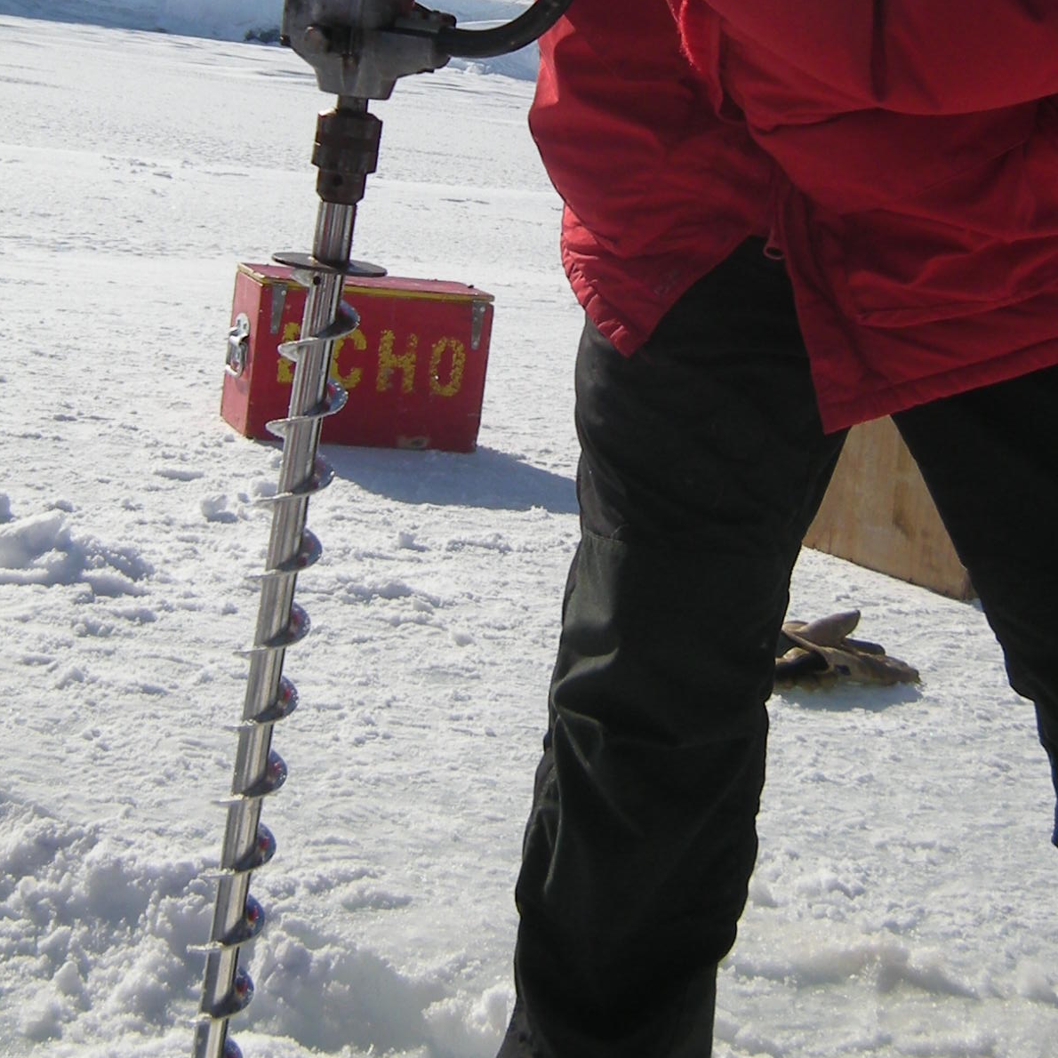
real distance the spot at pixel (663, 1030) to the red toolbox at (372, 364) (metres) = 1.8
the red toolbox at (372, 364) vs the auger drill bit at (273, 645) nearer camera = auger drill bit
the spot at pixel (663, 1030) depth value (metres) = 1.3
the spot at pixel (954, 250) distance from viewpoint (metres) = 1.3
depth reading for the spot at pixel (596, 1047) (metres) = 1.3
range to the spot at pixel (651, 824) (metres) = 1.3
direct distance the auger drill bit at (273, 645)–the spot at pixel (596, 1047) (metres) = 0.3
